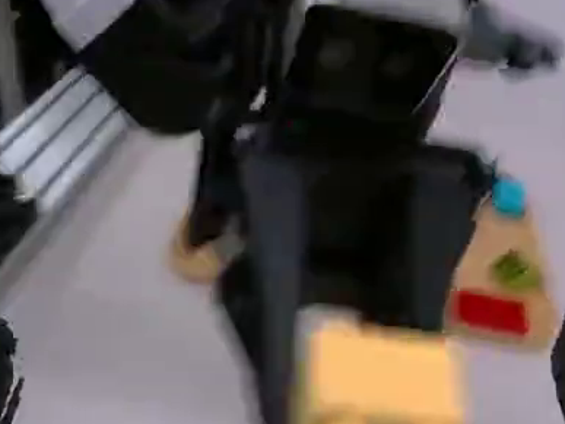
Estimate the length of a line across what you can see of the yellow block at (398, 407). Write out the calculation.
Actual size ~ 3.5 cm
Edges: (295, 390), (463, 418)
Apparent size = sqrt((463 - 295)**2 + (418 - 390)**2) = 170 px
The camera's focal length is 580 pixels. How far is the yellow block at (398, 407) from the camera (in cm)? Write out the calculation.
Distance = focal length * actual size / apparent size = 580 * 3.5 / 170 = 11.9 cm
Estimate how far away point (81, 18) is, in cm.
26.6
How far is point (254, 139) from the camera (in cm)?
18.7
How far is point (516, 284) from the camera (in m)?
0.572
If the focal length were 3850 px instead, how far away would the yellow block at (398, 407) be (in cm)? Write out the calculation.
Distance = focal length * actual size / apparent size = 3850 * 3.5 / 170 = 79.3 cm
